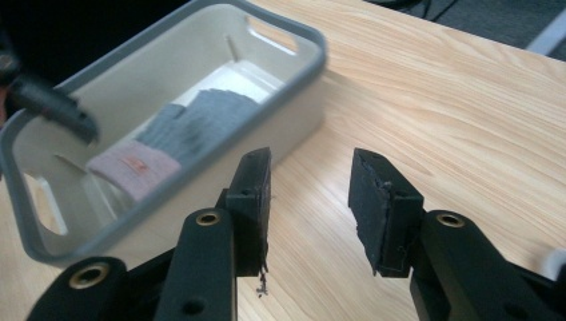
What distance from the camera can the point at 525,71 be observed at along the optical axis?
29.2 centimetres

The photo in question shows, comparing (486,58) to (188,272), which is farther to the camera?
(486,58)

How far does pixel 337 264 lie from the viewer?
0.747ft

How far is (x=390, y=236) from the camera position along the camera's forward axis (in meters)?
0.08

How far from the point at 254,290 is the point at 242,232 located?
0.17 meters

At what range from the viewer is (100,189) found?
31.3 cm

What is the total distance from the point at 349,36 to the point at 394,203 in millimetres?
353

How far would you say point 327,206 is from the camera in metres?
0.26

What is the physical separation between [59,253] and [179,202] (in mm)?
83

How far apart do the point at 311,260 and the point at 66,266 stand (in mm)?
168

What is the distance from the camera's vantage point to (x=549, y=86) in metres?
0.28

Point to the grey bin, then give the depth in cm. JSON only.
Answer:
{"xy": [303, 40], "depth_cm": 26.6}

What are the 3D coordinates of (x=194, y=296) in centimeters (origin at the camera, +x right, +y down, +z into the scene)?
(-1.5, 2.3, 4.9)

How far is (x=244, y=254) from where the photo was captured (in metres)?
0.08

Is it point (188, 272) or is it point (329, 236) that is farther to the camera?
point (329, 236)

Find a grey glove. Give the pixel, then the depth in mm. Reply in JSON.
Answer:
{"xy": [172, 131], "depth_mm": 304}

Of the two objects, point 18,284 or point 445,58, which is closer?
point 18,284

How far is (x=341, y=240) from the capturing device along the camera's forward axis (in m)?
0.24

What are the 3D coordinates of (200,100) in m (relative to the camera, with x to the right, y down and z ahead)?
(-0.093, -0.067, 0.329)
